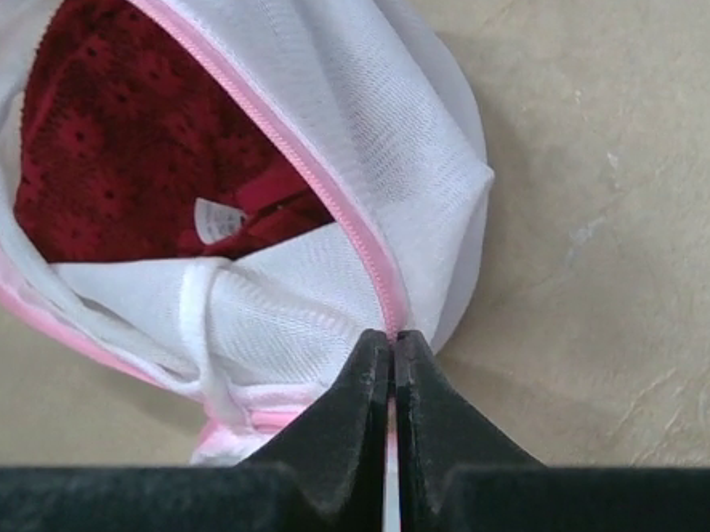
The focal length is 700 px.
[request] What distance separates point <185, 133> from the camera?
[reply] 8.8 in.
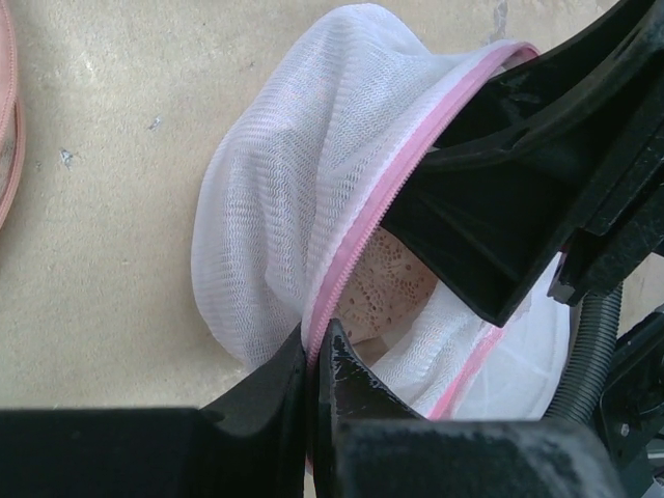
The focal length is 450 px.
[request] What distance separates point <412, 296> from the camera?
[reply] 8.6 in.
